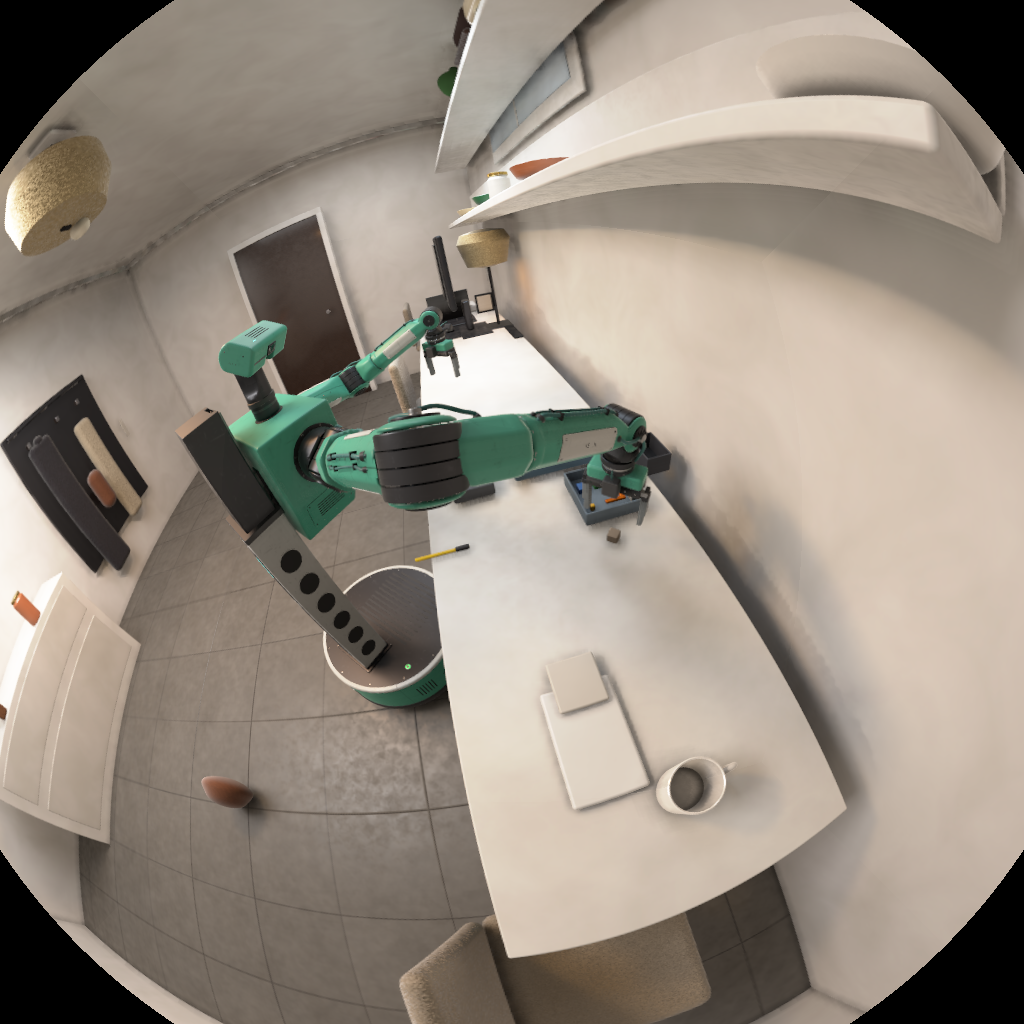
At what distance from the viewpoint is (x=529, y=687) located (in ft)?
2.04

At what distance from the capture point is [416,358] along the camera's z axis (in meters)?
3.83

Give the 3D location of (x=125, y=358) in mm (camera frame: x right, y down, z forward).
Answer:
(-4101, -1629, 2111)

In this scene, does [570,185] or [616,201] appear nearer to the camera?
[570,185]

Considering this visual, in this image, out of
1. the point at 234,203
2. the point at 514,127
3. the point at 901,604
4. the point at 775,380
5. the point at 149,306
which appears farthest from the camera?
the point at 149,306

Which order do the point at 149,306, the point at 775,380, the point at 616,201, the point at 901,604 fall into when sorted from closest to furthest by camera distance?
1. the point at 901,604
2. the point at 775,380
3. the point at 616,201
4. the point at 149,306

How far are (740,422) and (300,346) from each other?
4.05 m

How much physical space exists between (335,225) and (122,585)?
396.8 centimetres

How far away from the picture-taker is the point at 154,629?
5.656 ft

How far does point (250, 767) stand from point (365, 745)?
657 millimetres

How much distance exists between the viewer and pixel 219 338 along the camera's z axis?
2.94 metres

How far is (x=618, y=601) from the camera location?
723 millimetres

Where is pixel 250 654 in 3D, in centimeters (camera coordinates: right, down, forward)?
(-142.7, 77.8, 156.2)

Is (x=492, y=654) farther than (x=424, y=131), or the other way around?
(x=424, y=131)

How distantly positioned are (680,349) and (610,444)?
533mm

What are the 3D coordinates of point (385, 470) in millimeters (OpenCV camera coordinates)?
(-132, -43, 370)

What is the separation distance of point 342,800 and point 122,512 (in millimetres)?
3291

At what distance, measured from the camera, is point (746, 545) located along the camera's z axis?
797 mm

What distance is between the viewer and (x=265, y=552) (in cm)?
75.5

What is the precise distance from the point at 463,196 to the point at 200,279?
9.770 feet

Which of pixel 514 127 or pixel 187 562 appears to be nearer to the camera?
pixel 514 127

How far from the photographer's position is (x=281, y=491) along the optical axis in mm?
696

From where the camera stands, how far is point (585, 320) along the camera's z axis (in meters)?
1.40
